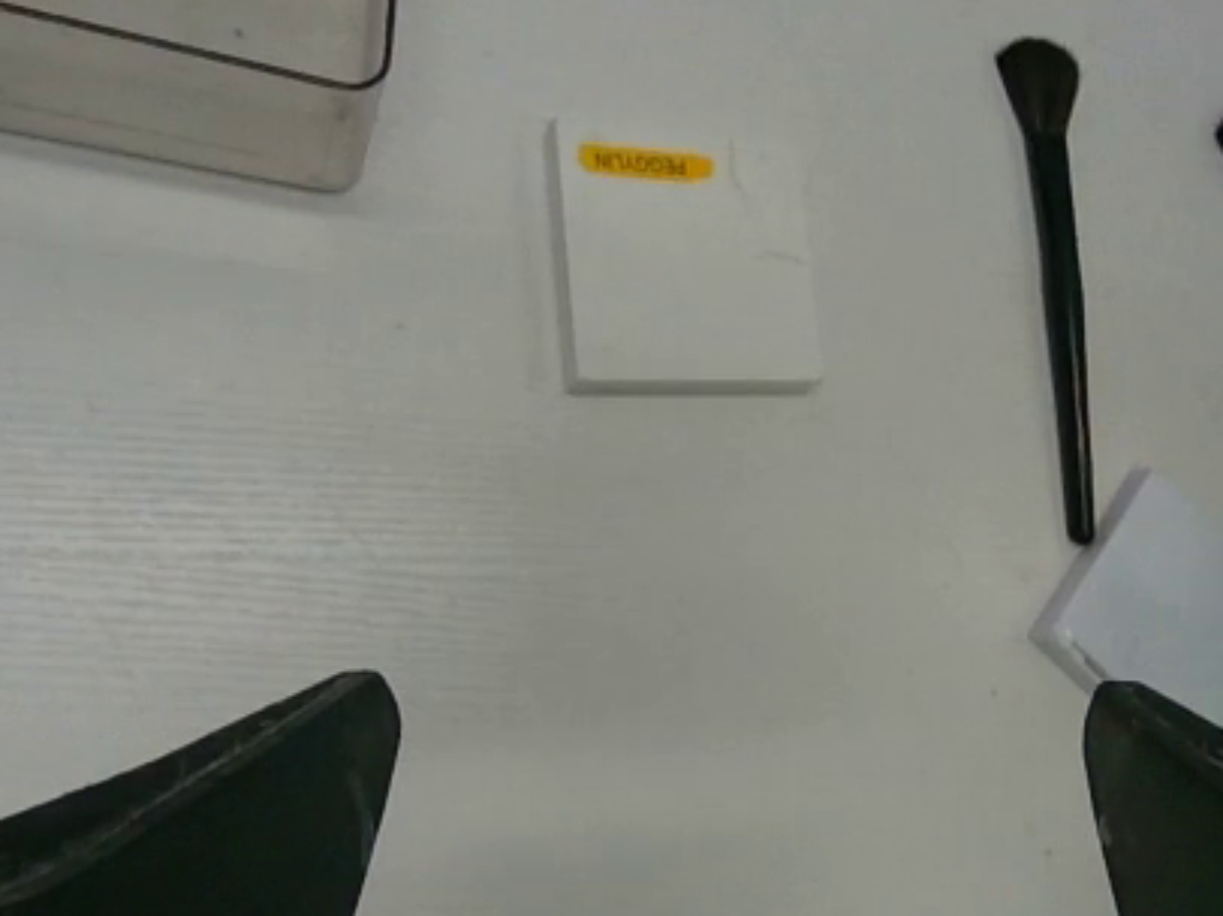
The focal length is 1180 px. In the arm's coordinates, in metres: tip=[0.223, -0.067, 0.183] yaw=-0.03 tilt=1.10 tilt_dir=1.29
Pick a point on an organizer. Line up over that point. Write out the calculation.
Organizer: pixel (88, 46)
Going straight down, the gripper lands at: (471, 725)
Offset right in the picture ~ -0.094 m
Offset up in the picture ~ 0.135 m
Picture right, in the arm's axes = (cos(yaw), sin(yaw)) = (cos(-0.03), sin(-0.03)) = (1.000, -0.030)
Picture up, in the arm's axes = (-sin(yaw), cos(yaw)) = (0.030, 1.000)
Move = offset right * picture right + offset up * picture up = -0.094 * (1.000, -0.030) + 0.135 * (0.030, 1.000) = (-0.090, 0.138) m
Target = tip + move = (0.223, -0.067) + (-0.090, 0.138) = (0.133, 0.071) m
Distance to move = sqrt((-0.090)**2 + 0.138**2) = 0.165 m
Lined up before the move (within 0.02 m)? 0.165 >= 0.02, so no
